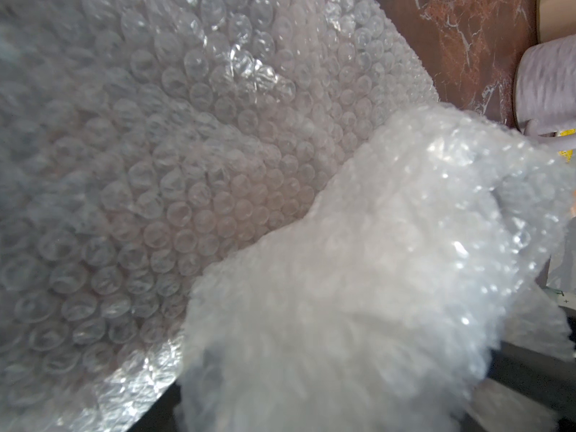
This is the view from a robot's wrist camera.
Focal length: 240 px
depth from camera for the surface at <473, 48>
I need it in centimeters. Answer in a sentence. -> It's roughly 22.1 centimetres from the lens.
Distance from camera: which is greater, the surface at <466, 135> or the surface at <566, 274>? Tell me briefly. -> The surface at <566, 274>, I'd say.
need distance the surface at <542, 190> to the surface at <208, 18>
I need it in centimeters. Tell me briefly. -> Roughly 13.4 centimetres.
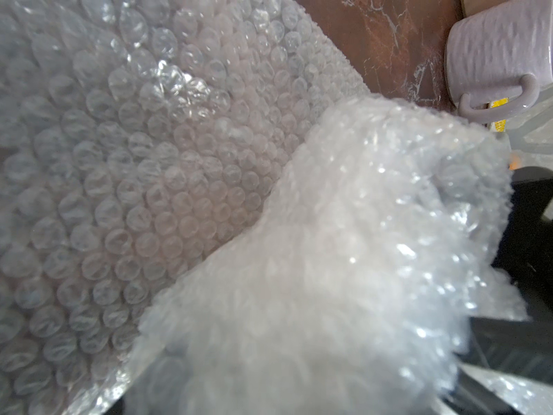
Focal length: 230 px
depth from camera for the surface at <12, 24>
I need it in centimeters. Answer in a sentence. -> It's roughly 7.2 centimetres from the lens.
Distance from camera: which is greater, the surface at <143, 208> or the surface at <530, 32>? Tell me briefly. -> The surface at <530, 32>, I'd say.
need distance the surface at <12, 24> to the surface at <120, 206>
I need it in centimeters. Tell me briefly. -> Roughly 6.3 centimetres.
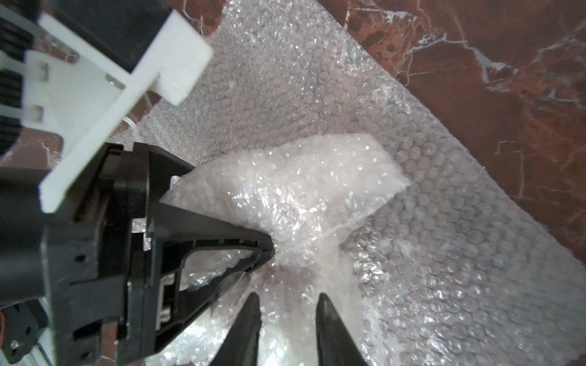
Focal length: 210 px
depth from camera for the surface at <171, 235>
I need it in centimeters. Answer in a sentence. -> It's roughly 7.9 centimetres from the lens.
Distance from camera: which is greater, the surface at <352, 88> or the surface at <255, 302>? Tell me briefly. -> The surface at <352, 88>, I'd say.
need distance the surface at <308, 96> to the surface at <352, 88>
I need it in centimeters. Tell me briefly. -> Roughly 4.1 centimetres.
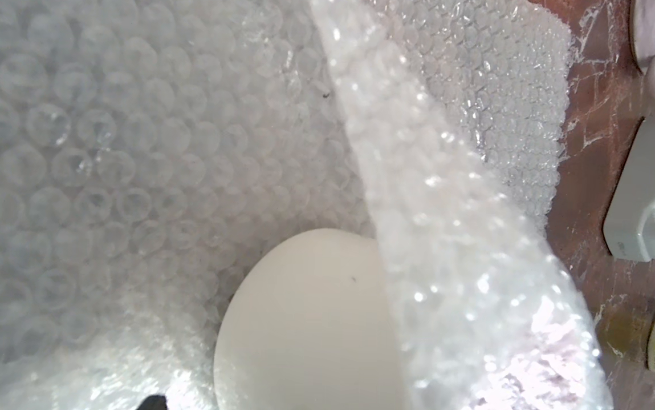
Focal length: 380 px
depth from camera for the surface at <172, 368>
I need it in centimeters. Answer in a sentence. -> It's roughly 12.5 centimetres from the lens.
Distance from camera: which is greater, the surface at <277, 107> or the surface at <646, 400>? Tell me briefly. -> The surface at <646, 400>, I'd say.
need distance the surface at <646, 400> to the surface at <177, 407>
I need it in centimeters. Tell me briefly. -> Roughly 60.9 centimetres.
